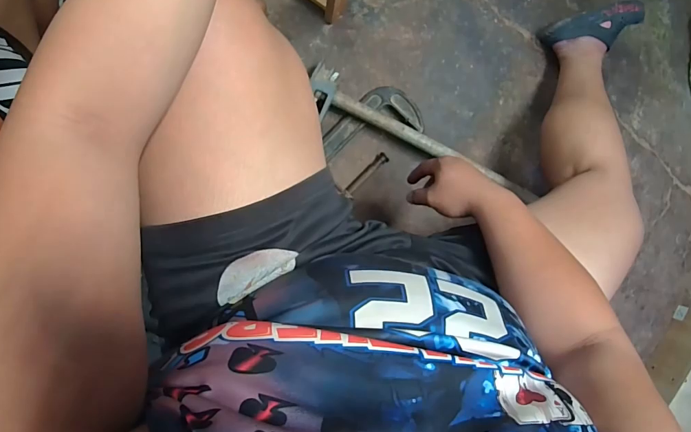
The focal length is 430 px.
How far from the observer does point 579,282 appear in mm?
401

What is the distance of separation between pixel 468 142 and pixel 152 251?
65.2 centimetres

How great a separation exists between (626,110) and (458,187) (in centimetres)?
64.4

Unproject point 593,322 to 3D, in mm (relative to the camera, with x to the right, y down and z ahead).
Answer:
(251, 116, 371)

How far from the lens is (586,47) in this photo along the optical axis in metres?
0.729

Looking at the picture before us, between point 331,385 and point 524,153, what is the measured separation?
74.6 centimetres

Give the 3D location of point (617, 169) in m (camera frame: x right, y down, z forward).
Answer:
(0.435, -0.062, 0.573)

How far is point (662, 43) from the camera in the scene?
0.825 meters

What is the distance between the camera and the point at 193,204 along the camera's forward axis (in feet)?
1.026

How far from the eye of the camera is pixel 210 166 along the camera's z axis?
30.4cm

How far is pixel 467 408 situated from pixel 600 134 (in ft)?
1.843

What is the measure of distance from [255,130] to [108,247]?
16.1 cm

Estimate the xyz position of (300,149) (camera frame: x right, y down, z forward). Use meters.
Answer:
(-0.040, -0.059, 0.372)

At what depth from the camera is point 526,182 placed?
81.9 cm

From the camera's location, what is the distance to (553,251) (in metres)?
0.438

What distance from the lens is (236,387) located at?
0.650 feet

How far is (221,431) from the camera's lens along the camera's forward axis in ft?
0.526

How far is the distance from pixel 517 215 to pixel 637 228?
9.43 inches
